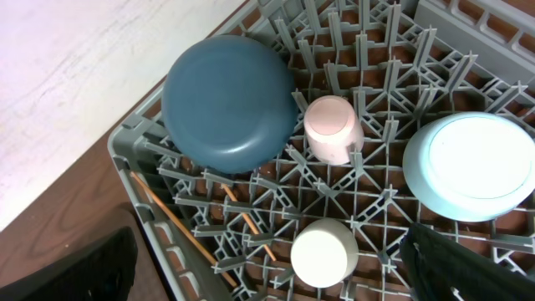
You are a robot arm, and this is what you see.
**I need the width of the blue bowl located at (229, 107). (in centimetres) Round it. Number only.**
18

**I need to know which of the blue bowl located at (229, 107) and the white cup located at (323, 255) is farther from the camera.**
blue bowl

